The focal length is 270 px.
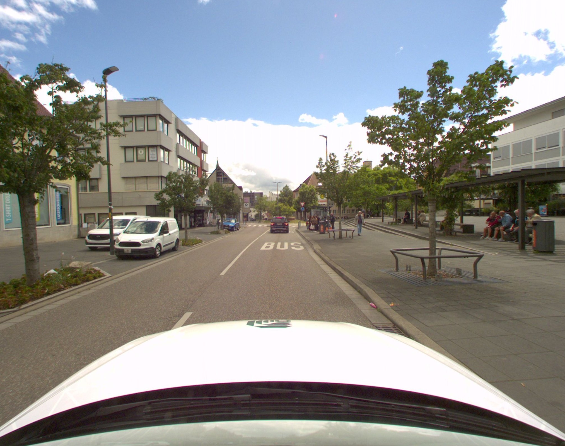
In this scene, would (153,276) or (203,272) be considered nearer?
(153,276)

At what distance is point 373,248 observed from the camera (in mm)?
11795

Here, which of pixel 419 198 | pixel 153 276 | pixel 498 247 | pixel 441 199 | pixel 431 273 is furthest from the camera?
pixel 419 198

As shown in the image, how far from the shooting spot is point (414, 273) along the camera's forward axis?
6.73 meters

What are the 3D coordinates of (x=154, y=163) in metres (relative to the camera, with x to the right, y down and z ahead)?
(-15.23, -6.93, 30.83)

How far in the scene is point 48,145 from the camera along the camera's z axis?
6516 millimetres

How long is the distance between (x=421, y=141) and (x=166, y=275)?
738 centimetres

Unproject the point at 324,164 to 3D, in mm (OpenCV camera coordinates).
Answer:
(2685, -3775, 17724)

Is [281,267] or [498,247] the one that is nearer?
[281,267]

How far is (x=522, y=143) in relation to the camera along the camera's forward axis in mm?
37333

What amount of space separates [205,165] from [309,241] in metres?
39.9

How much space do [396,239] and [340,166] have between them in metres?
6.22

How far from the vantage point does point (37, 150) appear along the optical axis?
621 cm

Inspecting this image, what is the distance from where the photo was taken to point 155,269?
8.50 meters

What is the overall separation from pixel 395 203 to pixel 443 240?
40.7 feet

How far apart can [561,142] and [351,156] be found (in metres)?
31.6

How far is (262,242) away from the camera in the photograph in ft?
58.9

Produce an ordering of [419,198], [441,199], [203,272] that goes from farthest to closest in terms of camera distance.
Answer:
[419,198], [441,199], [203,272]

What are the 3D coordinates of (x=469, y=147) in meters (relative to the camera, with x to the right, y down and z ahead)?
(3.89, -1.56, 5.90)

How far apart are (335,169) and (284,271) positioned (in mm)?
10339

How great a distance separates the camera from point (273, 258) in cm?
1048

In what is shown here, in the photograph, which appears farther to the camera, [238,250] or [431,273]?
[238,250]

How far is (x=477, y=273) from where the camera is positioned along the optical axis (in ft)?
22.0
